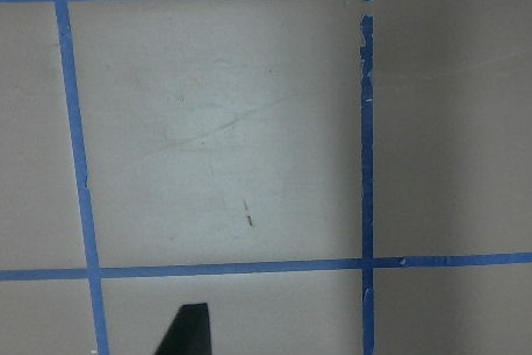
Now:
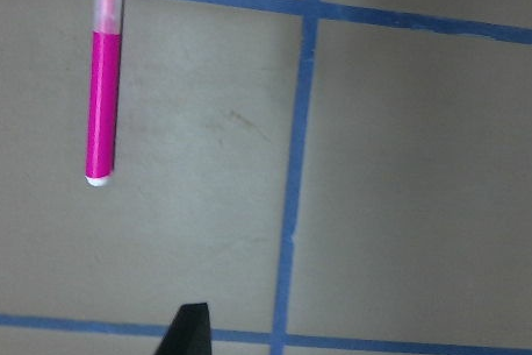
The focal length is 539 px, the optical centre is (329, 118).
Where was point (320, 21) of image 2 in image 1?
[68, 3]
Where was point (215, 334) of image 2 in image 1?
[48, 276]
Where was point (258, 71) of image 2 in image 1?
[29, 51]
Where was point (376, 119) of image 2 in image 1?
[134, 76]
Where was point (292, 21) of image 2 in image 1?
[46, 7]
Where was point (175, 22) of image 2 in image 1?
out of view
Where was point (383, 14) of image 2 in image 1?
out of view
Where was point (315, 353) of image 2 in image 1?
[134, 284]
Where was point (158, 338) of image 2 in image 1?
[3, 284]
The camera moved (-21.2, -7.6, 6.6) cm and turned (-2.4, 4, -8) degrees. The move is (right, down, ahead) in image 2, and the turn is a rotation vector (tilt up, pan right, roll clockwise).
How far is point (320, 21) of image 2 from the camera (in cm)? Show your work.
Match in image 1: (68, 3)
Lens distortion: small
With the camera's turn undone = (68, 3) rotated by (2.4, -4, 8) degrees = (38, -65)
Parallax in x = 38 − 320 = -282 px
Pixels from centre = 38 − 329 = -291 px
Depth = (focal length × move right − pixels from centre × move ahead) / parallax = (539 × (-21.2) − (-291) × 6.6) / (-282) = (-11426.8 − (-1920.6)) / (-282) = -9506.2 / (-282) = 33.7 cm
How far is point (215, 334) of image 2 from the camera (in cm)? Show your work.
Match in image 1: (48, 276)
Lens distortion: small
With the camera's turn undone = (48, 276) rotated by (2.4, -4, 8) degrees = (-17, 213)
Parallax in x = -17 − 215 = -232 px
Pixels from centre = -17 − 329 = -346 px
Depth = (focal length × move right − pixels from centre × move ahead) / parallax = (539 × (-21.2) − (-346) × 6.6) / (-232) = (-11426.8 − (-2283.6)) / (-232) = -9143.2 / (-232) = 39.4 cm
